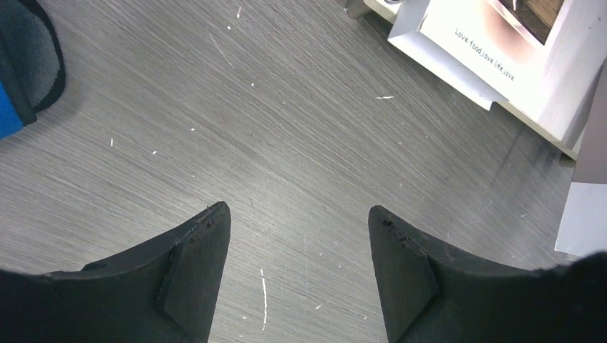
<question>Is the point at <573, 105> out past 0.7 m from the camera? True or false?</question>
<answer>false</answer>
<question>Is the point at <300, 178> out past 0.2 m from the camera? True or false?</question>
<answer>true</answer>
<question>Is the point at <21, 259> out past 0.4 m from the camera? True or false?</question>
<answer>false</answer>
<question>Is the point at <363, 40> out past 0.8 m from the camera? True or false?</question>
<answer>false</answer>
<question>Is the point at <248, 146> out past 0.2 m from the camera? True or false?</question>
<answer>true</answer>
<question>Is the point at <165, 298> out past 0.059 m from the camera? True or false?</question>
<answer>true</answer>
